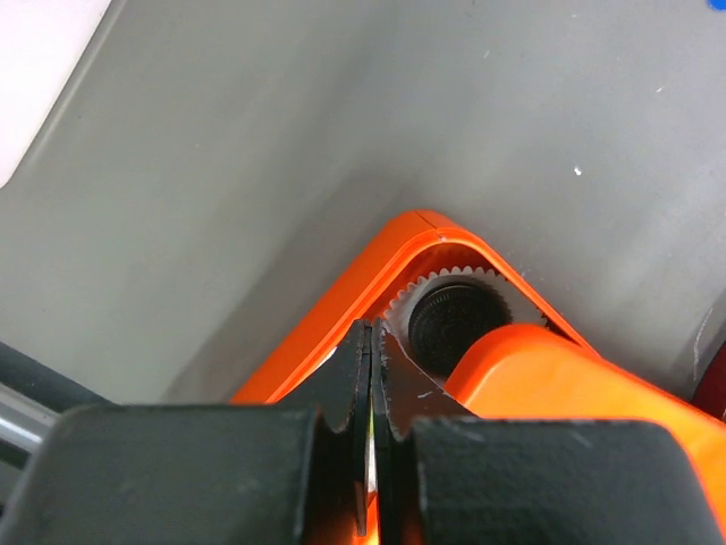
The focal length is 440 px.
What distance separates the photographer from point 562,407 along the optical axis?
0.536 ft

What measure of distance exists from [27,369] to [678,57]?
0.347 meters

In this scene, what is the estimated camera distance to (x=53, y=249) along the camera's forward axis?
7.86 inches

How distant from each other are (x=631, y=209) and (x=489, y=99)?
3.48 inches

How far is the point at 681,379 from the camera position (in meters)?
0.239

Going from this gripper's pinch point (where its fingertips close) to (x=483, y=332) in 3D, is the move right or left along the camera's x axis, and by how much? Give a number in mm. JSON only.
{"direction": "right", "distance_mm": 55}

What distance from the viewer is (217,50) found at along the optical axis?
18.3 cm

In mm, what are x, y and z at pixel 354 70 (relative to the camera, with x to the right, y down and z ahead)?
(-6, -86, 188)

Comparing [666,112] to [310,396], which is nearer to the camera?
[310,396]

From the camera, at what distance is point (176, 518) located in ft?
0.097

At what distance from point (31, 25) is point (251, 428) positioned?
18.4cm

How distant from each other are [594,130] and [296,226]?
14.4 cm

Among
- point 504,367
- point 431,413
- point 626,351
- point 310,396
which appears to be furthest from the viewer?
point 626,351

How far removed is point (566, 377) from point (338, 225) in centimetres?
11.4

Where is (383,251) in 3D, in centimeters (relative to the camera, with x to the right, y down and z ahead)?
(0.6, -0.9, 18.9)

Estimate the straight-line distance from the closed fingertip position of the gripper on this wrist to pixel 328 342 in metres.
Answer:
0.030

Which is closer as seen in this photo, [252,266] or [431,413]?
[431,413]

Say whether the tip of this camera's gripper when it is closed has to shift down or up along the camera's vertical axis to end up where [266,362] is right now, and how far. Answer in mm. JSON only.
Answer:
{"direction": "down", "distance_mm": 24}

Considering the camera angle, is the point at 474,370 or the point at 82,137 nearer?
the point at 474,370

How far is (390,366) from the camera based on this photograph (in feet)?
0.332

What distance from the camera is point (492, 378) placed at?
0.156m

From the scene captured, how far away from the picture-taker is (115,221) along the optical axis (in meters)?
0.198

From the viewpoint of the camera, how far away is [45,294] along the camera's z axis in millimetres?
205

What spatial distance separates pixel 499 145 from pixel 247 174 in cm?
11.4

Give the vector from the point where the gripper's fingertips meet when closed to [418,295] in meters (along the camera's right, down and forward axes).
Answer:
(0.022, -0.009, 0.058)

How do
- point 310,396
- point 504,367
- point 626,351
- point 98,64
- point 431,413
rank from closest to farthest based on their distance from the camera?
point 431,413 < point 310,396 < point 504,367 < point 98,64 < point 626,351

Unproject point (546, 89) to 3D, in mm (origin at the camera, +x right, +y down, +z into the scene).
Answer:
(79, -82, 195)
